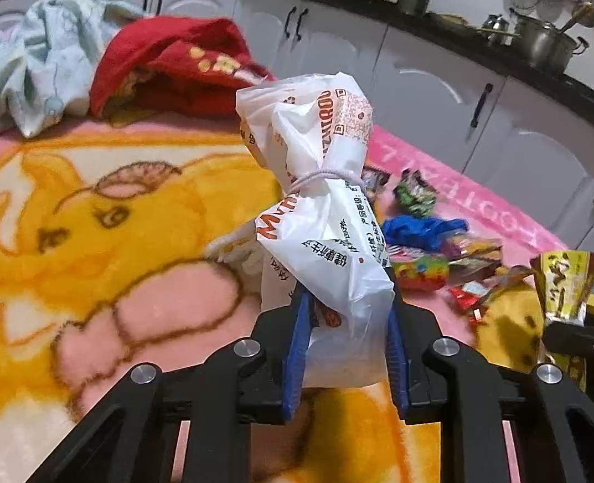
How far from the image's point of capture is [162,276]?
0.211m

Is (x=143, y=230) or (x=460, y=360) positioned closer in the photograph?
(x=460, y=360)

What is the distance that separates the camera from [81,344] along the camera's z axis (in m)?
0.159

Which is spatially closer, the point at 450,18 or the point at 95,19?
the point at 95,19

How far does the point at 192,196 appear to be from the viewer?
10.81 inches

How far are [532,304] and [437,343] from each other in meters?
0.253

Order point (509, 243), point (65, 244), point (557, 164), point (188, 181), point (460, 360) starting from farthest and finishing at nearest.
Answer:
point (557, 164)
point (509, 243)
point (188, 181)
point (65, 244)
point (460, 360)

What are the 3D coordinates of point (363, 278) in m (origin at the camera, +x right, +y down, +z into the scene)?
(0.020, 0.011, 0.101)

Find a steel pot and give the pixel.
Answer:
[545,42]

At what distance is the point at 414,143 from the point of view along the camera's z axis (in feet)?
3.051

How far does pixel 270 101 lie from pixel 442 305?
190 millimetres

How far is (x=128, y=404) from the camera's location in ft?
0.208

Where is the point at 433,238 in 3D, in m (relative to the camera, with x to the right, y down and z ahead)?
(0.105, -0.001, 0.251)

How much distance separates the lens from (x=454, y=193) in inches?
14.95

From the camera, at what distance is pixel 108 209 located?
0.786 ft

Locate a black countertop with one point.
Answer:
[589,94]

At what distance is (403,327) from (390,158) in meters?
0.357

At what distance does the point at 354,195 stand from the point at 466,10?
1.457 metres

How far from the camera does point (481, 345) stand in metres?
0.214
